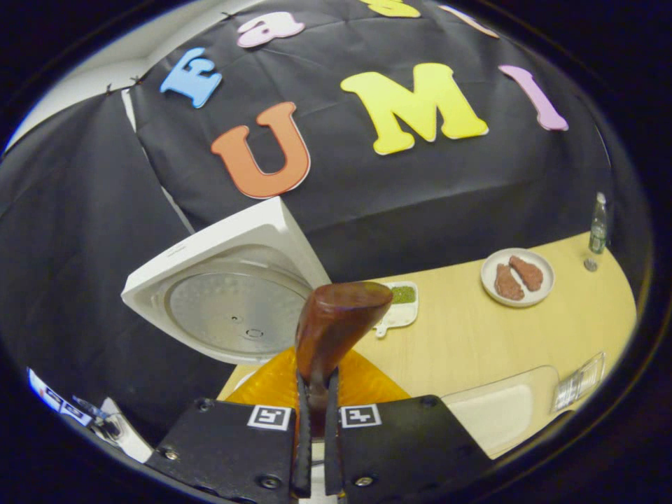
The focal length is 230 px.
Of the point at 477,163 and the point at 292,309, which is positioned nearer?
the point at 292,309

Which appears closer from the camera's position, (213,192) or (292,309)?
(292,309)

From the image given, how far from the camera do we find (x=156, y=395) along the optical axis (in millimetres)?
553

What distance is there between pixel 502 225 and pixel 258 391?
2.512ft

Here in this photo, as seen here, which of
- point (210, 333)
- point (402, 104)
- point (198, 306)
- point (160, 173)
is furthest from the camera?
point (160, 173)

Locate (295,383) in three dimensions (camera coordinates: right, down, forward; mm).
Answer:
(-18, 71, 90)

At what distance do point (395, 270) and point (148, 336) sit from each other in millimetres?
1113

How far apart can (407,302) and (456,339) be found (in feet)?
0.570

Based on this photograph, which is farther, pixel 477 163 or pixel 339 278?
pixel 339 278

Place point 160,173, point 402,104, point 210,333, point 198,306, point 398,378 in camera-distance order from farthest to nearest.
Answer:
point 160,173, point 402,104, point 398,378, point 210,333, point 198,306

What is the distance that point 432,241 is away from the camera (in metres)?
0.654

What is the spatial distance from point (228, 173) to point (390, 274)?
0.658 meters

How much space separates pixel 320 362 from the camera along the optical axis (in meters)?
0.090

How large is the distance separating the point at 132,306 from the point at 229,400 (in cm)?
20.5

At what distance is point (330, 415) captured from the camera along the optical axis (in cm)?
6.3

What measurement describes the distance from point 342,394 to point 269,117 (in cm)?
73.6

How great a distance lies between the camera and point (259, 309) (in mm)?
204

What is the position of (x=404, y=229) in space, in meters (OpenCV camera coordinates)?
(0.209, -0.077, 0.655)

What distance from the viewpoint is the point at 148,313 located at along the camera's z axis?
178 millimetres

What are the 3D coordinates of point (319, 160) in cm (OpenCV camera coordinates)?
(-4.2, -30.1, 60.6)

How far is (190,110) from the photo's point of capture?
487 mm

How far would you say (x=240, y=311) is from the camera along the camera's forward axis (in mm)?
204

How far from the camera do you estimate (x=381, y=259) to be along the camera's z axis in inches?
28.21
